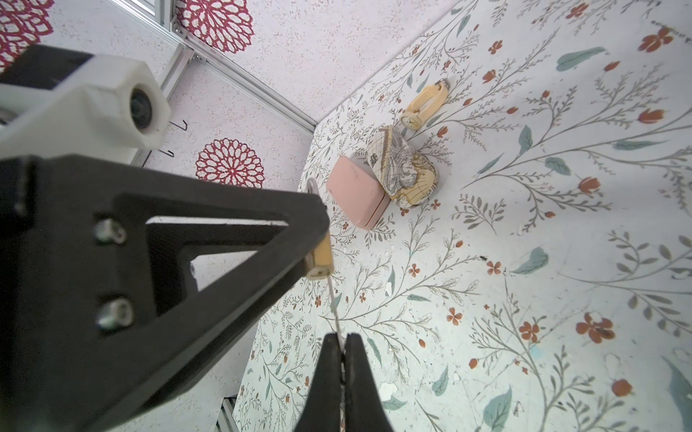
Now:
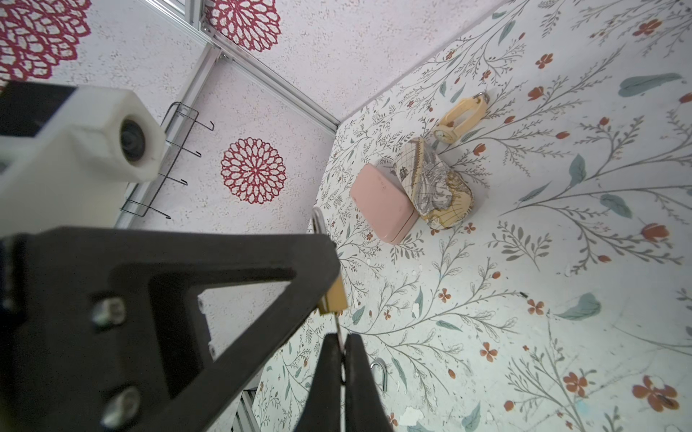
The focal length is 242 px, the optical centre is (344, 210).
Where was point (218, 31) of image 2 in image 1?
[190, 32]
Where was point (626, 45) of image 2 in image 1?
[560, 27]
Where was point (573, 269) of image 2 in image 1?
[525, 228]
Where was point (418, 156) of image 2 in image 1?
[387, 142]
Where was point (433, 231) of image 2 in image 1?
[402, 212]
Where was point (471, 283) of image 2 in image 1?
[437, 254]
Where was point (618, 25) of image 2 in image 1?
[554, 10]
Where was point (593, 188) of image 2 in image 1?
[539, 154]
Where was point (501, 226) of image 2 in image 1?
[462, 198]
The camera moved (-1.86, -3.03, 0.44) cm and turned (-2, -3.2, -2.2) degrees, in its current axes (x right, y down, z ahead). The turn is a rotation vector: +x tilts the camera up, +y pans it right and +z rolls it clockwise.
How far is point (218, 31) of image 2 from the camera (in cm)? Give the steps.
In image 1: (190, 32)
Lens distortion: small, but non-square pixels can throw off triangulation
Depth by eye: about 60.3 cm
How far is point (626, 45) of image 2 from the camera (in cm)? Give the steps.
In image 1: (560, 27)
Lens distortion: small, but non-square pixels can throw off triangulation
Depth by eye: about 21.6 cm
